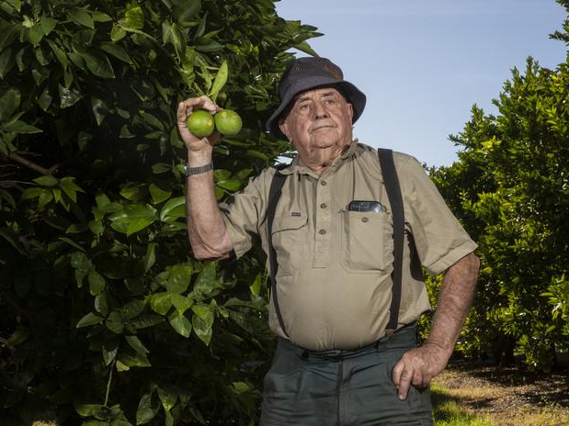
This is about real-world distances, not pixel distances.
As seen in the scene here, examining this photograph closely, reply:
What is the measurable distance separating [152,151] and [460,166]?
1797 cm

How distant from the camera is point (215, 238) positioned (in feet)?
10.6

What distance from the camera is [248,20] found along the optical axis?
15.4ft

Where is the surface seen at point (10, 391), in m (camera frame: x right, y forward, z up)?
(-1.58, 4.50, -1.03)

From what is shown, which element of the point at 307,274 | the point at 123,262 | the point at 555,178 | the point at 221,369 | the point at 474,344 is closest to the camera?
the point at 307,274

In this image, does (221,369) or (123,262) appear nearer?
(123,262)

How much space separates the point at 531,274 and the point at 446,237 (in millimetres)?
11775

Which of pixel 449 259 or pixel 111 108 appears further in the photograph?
pixel 111 108

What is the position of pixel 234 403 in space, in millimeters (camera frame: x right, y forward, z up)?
(-293, 4622, -1127)

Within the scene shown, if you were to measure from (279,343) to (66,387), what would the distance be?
1.72m

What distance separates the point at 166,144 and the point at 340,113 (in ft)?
3.38

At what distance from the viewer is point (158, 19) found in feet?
12.5

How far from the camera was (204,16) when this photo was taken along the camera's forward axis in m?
4.09

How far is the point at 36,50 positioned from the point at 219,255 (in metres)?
1.21

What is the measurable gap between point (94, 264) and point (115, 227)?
0.26m

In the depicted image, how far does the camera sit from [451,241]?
300cm

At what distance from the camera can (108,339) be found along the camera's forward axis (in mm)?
3720

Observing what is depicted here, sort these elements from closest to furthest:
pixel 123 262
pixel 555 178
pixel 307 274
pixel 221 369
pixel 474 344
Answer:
pixel 307 274
pixel 123 262
pixel 221 369
pixel 555 178
pixel 474 344

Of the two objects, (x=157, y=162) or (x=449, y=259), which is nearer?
(x=449, y=259)

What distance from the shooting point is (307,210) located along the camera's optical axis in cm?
314

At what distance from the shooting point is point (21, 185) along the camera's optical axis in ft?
17.5

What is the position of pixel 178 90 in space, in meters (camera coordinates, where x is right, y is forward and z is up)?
(-0.55, 4.11, 0.64)

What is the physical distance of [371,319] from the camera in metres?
2.90
